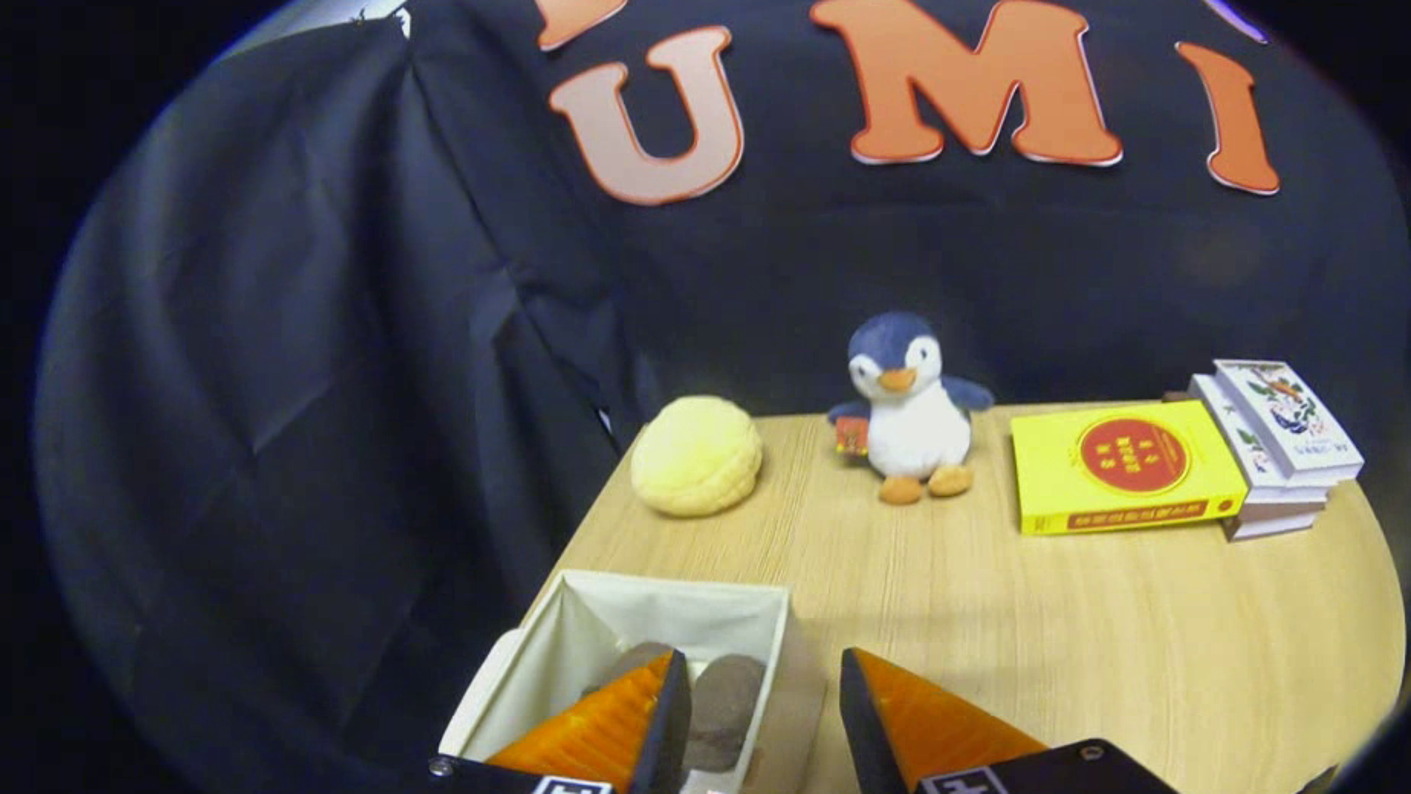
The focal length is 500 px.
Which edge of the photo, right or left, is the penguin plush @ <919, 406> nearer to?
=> Right
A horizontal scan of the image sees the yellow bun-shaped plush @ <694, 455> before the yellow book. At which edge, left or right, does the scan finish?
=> Right
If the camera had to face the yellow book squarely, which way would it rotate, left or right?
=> Right
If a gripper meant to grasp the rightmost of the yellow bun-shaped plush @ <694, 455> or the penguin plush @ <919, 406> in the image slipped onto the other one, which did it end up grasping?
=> The yellow bun-shaped plush
